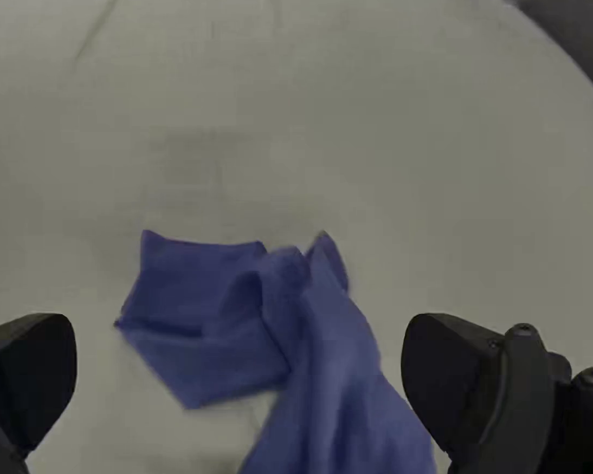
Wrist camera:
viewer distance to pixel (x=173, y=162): 9 inches
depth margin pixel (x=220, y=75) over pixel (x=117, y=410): 5 inches
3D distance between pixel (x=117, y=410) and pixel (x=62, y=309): 3 inches
